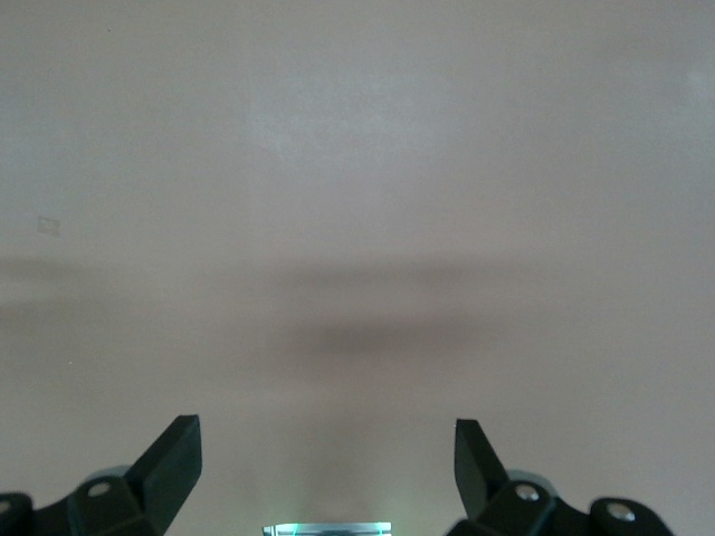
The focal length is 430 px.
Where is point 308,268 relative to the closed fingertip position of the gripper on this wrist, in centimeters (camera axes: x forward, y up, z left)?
(41.8, 6.1, 5.8)

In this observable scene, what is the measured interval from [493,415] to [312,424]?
26.3 centimetres

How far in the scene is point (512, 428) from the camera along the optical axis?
0.629 meters

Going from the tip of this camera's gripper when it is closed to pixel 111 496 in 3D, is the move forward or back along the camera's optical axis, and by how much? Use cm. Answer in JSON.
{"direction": "back", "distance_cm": 5.8}

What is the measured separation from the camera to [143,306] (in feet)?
1.948

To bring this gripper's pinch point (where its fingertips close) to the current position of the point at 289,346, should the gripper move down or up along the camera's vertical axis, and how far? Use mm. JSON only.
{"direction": "down", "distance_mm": 48}

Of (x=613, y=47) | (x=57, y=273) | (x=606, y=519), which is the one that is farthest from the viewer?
(x=57, y=273)

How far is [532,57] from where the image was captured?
527mm

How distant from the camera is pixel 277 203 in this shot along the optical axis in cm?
56.5

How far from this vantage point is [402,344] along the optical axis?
604 mm

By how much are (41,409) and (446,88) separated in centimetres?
72.1

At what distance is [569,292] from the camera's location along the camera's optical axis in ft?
1.928

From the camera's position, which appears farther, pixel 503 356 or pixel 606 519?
pixel 503 356

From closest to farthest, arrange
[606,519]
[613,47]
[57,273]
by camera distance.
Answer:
[606,519] < [613,47] < [57,273]

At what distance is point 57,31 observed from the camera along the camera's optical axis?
52.3cm

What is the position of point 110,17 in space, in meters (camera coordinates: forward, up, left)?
(0.520, 0.307, 0.304)

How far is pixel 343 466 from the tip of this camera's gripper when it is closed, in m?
0.534

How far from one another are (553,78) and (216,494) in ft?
2.459

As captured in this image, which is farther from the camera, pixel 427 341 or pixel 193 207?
pixel 427 341

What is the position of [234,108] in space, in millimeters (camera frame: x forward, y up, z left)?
(541, 202, 159)

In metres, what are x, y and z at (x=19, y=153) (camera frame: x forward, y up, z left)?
(0.553, 0.150, 0.440)

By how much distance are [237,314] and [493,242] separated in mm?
360

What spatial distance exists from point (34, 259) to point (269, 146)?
1.177 feet

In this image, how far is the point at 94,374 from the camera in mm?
614

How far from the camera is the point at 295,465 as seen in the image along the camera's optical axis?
0.643 metres

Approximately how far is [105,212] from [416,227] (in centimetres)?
41.1

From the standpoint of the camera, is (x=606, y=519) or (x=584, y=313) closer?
(x=606, y=519)
